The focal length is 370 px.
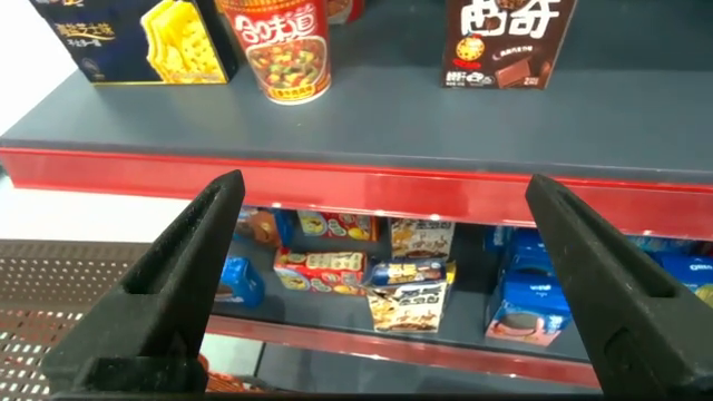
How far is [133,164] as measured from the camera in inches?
12.63

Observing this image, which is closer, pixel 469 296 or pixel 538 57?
pixel 538 57

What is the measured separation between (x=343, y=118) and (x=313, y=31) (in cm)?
7.1

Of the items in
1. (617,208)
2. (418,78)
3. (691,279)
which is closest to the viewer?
(617,208)

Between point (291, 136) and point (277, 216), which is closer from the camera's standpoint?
point (291, 136)

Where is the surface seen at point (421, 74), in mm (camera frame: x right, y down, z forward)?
(60, -120, 347)

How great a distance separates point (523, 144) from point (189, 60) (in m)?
0.30

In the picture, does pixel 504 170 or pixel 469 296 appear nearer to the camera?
pixel 504 170

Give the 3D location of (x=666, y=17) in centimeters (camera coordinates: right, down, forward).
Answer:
(31.6, -18.9, 38.0)

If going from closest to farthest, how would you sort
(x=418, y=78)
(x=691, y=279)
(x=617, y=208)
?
(x=617, y=208), (x=418, y=78), (x=691, y=279)

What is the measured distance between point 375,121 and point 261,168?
10.1cm

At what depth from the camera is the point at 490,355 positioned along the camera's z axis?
0.58 meters

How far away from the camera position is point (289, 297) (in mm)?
645

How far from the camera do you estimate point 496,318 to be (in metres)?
0.53

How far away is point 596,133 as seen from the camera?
28.4cm

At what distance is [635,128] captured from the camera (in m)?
0.28

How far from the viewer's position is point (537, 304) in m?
0.48

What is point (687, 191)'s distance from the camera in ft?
0.82

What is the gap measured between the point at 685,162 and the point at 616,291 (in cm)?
25.1

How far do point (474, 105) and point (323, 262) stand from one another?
37.6cm

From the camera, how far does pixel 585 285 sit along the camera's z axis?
0.311ft

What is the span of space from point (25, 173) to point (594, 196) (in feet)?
1.59

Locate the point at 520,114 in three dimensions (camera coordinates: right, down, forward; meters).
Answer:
(0.134, -0.072, 0.304)
